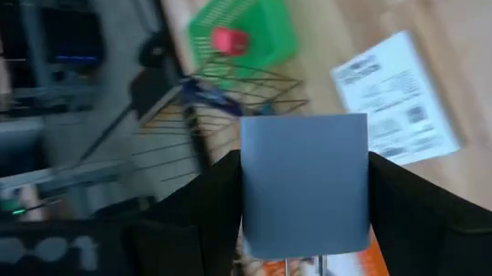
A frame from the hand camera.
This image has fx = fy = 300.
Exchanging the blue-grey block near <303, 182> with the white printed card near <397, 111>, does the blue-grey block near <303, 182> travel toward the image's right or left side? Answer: right
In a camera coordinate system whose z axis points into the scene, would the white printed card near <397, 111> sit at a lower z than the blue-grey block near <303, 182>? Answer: no
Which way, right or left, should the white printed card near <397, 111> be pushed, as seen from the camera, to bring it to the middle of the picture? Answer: left
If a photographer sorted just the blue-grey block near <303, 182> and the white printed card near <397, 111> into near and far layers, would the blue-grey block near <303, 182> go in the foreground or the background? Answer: the foreground
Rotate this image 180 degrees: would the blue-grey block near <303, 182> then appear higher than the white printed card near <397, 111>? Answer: yes
